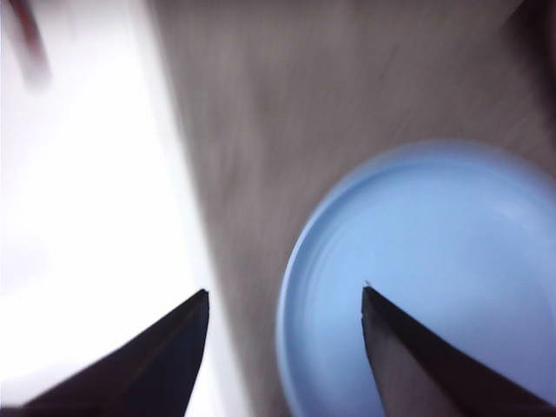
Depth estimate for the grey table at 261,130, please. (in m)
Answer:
0.257 meters
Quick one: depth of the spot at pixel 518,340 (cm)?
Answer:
23.2 centimeters
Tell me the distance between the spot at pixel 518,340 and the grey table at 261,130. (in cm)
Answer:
20.2 centimeters
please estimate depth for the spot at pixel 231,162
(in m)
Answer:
0.252 meters
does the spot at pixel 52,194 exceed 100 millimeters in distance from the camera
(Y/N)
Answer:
Y
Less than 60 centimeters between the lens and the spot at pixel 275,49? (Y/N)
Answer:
Y
